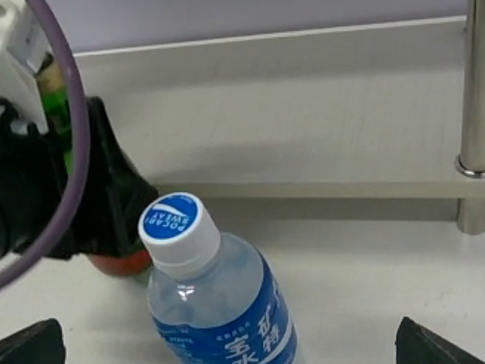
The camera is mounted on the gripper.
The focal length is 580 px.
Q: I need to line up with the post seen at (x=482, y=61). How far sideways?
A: right: 14.0cm
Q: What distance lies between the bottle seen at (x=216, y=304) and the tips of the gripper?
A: 10.7cm
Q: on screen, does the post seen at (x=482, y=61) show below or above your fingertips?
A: above
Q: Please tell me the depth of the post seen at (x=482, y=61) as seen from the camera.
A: 33.5cm
